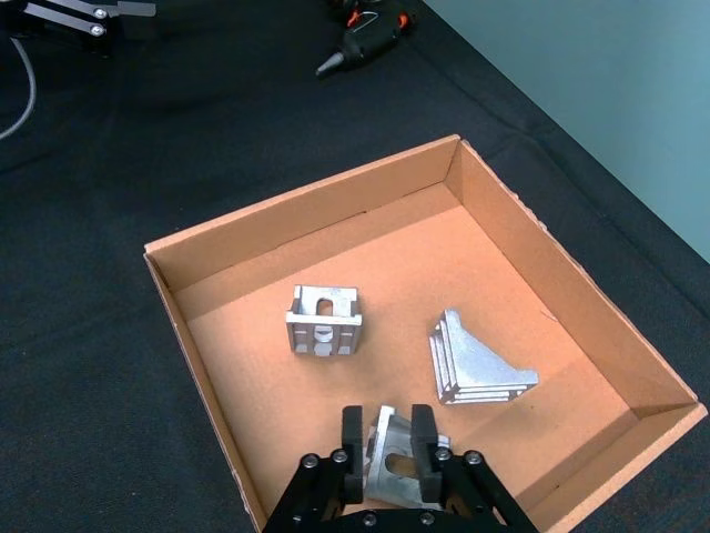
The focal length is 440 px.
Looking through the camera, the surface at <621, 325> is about 22.7 centimetres away.
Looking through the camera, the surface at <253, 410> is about 21.9 centimetres away.
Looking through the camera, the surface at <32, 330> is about 22.9 centimetres away.
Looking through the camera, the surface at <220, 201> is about 28.5 centimetres away.
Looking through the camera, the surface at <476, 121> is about 34.9 centimetres away.
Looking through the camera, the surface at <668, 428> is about 19.9 centimetres away.
